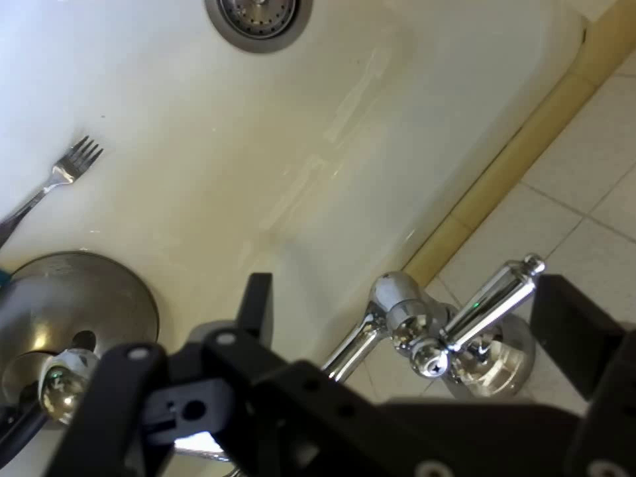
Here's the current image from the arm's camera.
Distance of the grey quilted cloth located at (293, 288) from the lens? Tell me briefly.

I can't see the grey quilted cloth here.

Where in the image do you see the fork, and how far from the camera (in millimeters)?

(72, 161), 532 mm

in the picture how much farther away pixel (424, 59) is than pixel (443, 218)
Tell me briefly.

The distance from the camera to pixel (424, 59) exceeds that to pixel (443, 218) by 80 mm.

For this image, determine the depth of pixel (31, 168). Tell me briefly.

The depth of pixel (31, 168) is 534 mm.

